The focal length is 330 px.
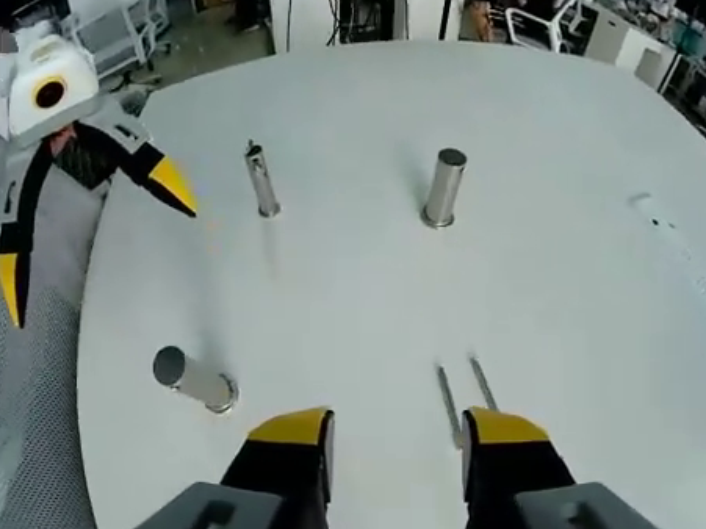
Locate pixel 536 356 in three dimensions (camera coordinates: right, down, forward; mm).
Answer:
(122, 62, 192)

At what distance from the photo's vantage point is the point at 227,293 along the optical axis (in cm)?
22.6

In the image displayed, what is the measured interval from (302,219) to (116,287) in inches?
6.90

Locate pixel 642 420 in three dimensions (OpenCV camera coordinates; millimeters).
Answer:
(211, 117, 154)

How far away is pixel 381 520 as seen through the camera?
144 mm

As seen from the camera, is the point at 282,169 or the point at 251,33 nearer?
the point at 282,169

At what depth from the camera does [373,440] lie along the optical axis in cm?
17.1

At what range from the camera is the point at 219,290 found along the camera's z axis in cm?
22.8

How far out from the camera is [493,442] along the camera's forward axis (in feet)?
0.270

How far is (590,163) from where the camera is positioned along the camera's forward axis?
0.306 m

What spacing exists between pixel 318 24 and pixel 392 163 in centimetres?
186.2

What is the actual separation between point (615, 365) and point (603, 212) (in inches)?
6.50

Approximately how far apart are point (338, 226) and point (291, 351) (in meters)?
0.104

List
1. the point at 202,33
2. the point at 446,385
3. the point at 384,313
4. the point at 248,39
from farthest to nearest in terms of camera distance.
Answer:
the point at 202,33, the point at 248,39, the point at 384,313, the point at 446,385

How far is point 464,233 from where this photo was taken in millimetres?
249

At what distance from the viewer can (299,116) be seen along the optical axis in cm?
34.8

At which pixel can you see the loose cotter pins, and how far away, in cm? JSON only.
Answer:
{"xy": [448, 398], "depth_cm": 18.2}

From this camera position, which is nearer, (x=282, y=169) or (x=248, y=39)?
(x=282, y=169)
